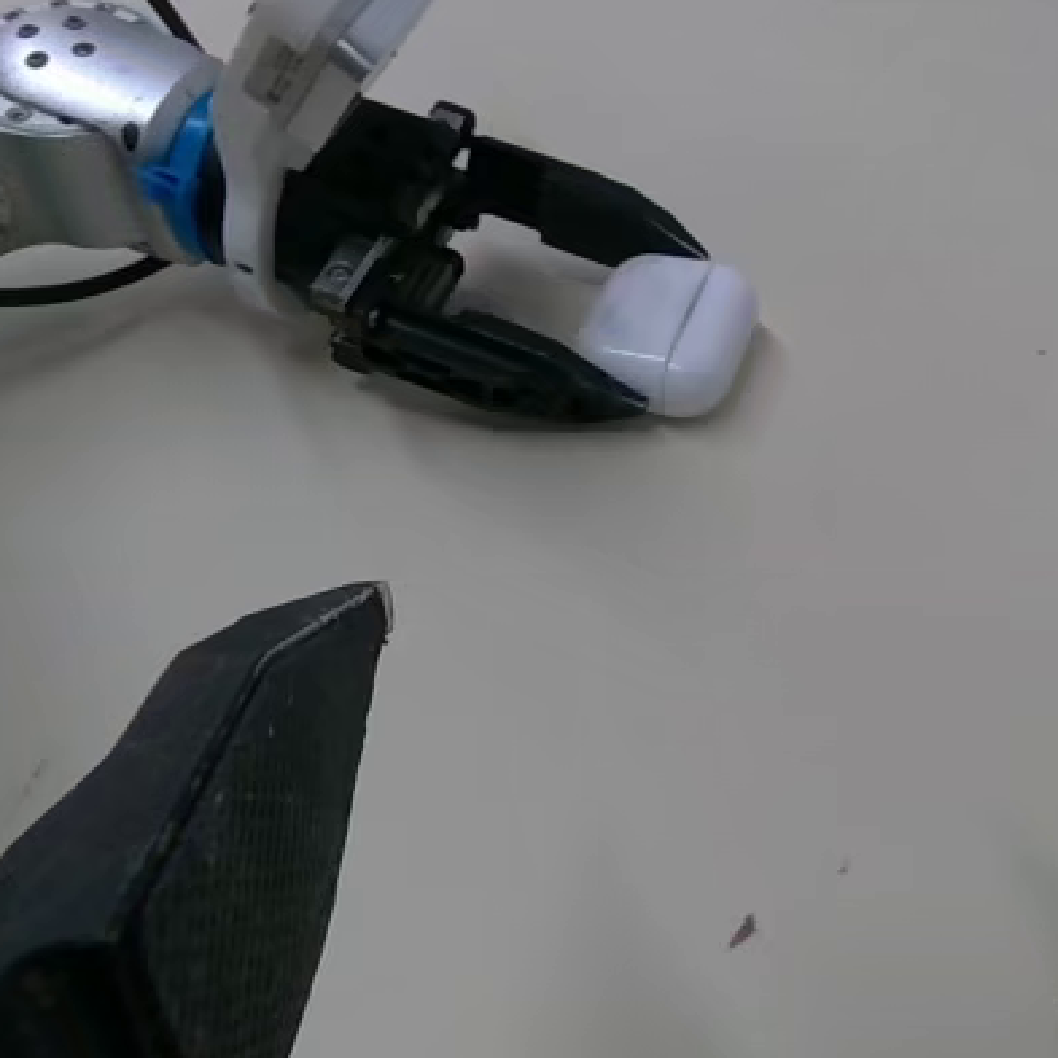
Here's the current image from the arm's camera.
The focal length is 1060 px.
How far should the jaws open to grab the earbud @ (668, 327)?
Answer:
Approximately 4.3 cm
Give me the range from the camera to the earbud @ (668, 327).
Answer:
Approximately 27.3 cm
